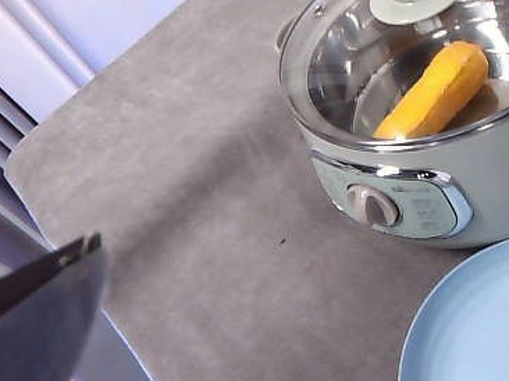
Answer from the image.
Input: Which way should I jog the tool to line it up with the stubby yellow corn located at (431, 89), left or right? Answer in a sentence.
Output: Relative to the gripper, the stubby yellow corn located at (431, 89) is on the right.
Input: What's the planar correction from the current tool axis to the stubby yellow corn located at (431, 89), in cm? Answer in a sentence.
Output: To line the gripper up with the stubby yellow corn located at (431, 89) in its own frame, it should move 8.1 cm right and 7.4 cm down.
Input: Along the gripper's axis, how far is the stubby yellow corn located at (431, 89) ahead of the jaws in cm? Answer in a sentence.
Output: The along-axis distance from the fingertips to the stubby yellow corn located at (431, 89) works out to 34.5 cm.
